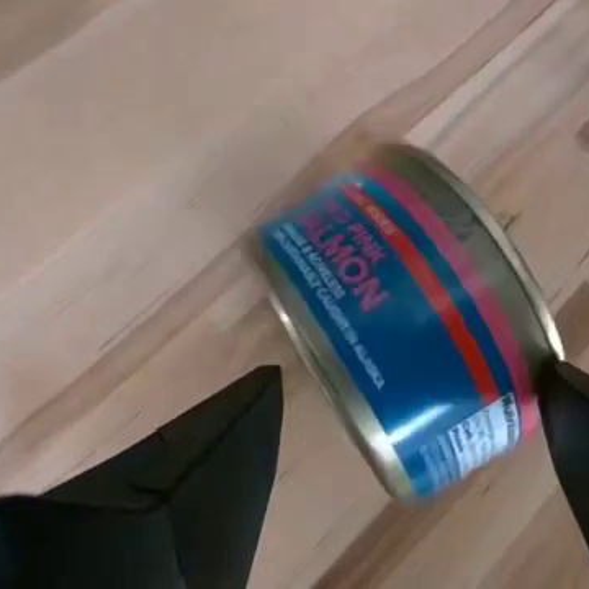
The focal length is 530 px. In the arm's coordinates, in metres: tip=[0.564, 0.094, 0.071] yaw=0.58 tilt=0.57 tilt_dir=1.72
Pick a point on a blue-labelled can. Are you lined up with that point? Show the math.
Blue-labelled can: at (408, 300)
Where the gripper would land: (419, 384)
Offset right in the image ≈ -0.006 m
Offset up in the image ≈ 0.016 m
Image right, in the arm's axes = (cos(yaw), sin(yaw)) = (cos(0.58), sin(0.58)) = (0.836, 0.548)
Image up, in the arm's axes = (-sin(yaw), cos(yaw)) = (-0.548, 0.836)
Move = offset right × image right + offset up × image up = -0.006 × (0.836, 0.548) + 0.016 × (-0.548, 0.836) = (-0.014, 0.010) m
Goal = tip + move = (0.564, 0.094) + (-0.014, 0.010) = (0.550, 0.104) m
Length of the move = √((-0.014)² + 0.010²) = 0.017 m
Lined up (within 0.02 m)? 0.017 < 0.02, so yes
